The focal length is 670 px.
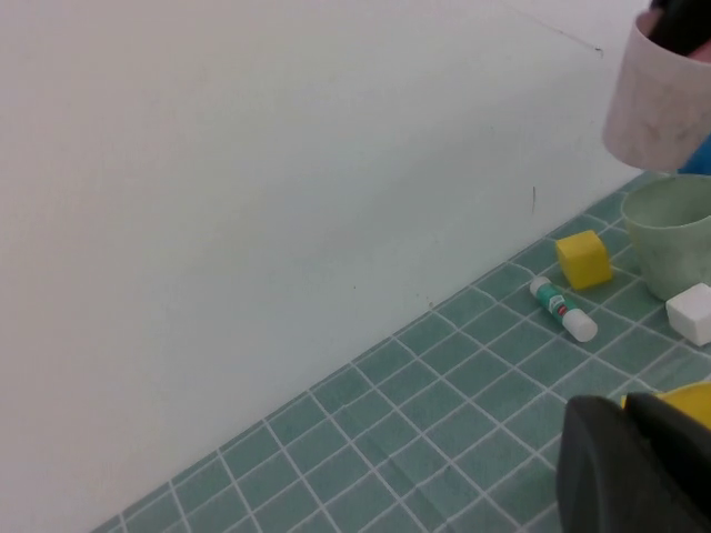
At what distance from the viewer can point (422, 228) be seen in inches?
26.04

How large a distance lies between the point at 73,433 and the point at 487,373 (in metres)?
0.356

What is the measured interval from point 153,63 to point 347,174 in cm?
18.7

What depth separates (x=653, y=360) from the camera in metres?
0.526

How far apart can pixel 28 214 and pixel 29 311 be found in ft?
0.254

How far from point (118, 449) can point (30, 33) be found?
347mm

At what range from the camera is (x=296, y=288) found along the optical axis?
0.621m

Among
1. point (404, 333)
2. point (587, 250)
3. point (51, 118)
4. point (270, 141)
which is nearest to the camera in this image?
point (51, 118)

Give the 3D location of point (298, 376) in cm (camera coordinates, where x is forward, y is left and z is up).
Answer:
(65.9, 5.8, -10.1)

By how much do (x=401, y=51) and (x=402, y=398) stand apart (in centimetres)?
30.4

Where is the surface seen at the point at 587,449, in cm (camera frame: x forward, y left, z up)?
(9.8, -3.3, -2.5)

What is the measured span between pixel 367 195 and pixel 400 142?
5.7 centimetres

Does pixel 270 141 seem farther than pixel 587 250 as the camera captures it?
No

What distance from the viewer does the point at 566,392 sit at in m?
0.537

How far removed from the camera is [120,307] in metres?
0.553

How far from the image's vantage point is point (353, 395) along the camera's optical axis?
63.3cm

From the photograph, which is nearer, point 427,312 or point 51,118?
point 51,118

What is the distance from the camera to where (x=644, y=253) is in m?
0.545

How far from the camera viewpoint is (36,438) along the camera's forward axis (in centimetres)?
56.1

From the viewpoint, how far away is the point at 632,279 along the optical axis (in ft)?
2.014

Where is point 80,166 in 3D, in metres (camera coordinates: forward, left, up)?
(0.500, 0.204, 0.079)

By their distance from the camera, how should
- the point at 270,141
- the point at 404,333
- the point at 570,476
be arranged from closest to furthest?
the point at 570,476
the point at 270,141
the point at 404,333
